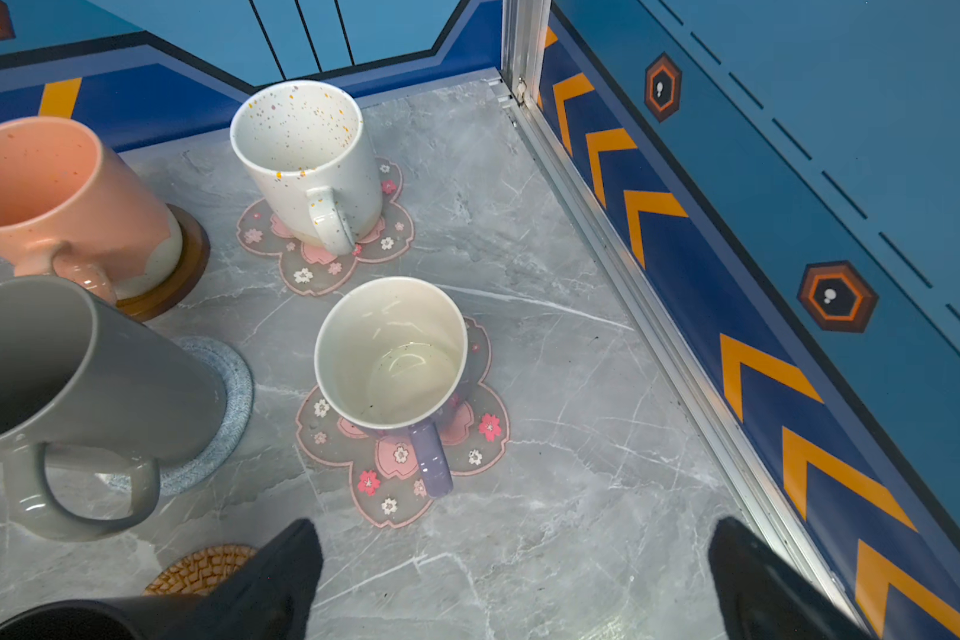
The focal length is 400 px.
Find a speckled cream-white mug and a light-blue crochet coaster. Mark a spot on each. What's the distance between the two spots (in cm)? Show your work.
Speckled cream-white mug: at (300, 140), depth ≈ 33.5 cm
Light-blue crochet coaster: at (209, 350), depth ≈ 30.6 cm
Gap across the image ≈ 17.0 cm
Depth gap = 33.5 − 30.6 = 2.9 cm
Total distance = √(gap across the image² + depth gap²) = √(17.0² + 2.9²) = 17.2 cm
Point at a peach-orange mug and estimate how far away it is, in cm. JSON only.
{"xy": [44, 190], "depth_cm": 28.7}
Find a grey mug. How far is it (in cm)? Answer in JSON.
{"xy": [83, 392], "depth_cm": 18.3}
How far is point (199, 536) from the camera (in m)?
0.260
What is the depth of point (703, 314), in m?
0.367
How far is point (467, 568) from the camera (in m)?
0.264
